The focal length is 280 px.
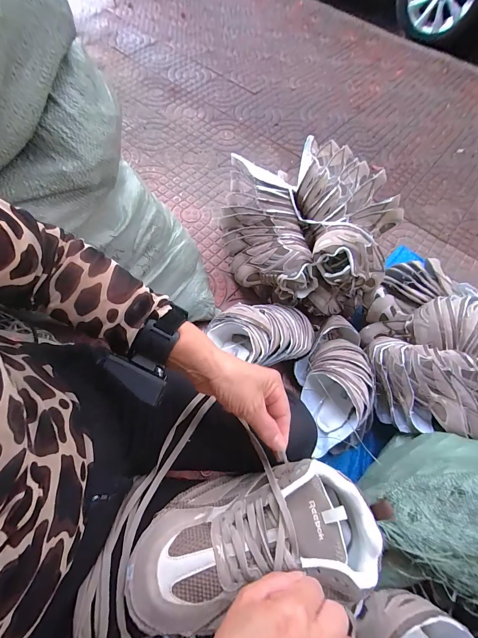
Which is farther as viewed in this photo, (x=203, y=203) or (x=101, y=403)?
(x=203, y=203)

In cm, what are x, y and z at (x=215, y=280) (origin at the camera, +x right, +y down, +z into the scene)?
(-8.7, -14.4, 103.9)

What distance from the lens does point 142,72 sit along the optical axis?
1593 millimetres

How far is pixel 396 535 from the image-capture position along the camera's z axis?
1.389 feet

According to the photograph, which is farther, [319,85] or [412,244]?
[319,85]

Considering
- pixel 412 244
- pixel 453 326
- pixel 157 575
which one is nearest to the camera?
pixel 157 575

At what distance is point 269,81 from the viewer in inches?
64.39

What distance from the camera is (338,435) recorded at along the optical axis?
715 millimetres

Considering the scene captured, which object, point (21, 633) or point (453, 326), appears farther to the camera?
point (453, 326)

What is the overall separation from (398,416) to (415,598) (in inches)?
15.23

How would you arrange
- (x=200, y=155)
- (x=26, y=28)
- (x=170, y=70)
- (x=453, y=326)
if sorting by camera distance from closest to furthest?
(x=26, y=28)
(x=453, y=326)
(x=200, y=155)
(x=170, y=70)

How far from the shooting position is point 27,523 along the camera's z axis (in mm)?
174

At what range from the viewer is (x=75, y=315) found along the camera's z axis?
0.272m

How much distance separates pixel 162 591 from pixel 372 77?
256.5 centimetres

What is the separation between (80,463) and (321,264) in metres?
0.688

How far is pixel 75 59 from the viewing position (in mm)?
389

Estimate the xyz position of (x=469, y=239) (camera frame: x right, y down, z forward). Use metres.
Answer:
(0.994, -0.344, 1.207)

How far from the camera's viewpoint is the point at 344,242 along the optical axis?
2.265ft

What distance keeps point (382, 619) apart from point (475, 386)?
488 mm

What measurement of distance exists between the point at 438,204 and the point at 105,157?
1.432 metres

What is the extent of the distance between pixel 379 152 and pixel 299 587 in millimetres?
1717

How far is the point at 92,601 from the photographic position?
27.7 centimetres

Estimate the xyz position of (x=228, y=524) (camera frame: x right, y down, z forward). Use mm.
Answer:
(-11, 212, 288)
